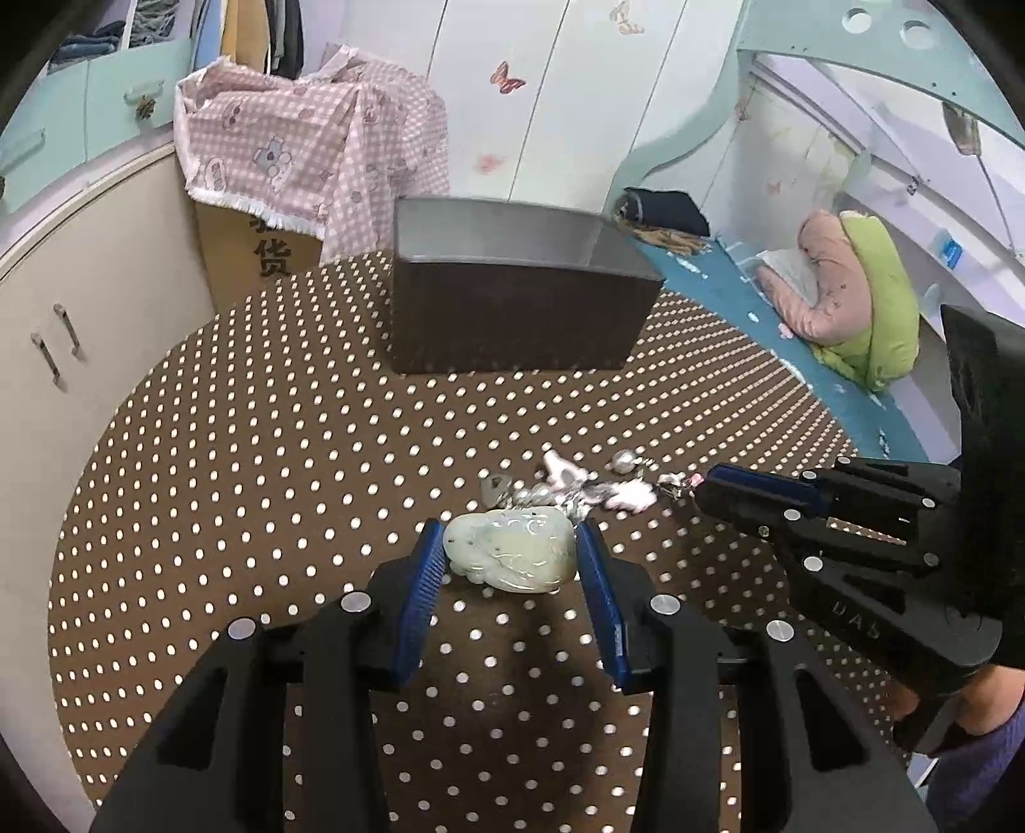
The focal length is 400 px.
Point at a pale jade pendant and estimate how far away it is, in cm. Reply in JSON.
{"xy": [521, 550], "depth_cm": 11.8}
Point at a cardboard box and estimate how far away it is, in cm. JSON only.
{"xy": [247, 255], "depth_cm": 72.6}
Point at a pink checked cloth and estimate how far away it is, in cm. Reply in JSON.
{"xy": [318, 154], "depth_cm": 54.4}
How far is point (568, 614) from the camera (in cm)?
14.2
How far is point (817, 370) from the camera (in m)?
1.002
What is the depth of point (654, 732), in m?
0.048
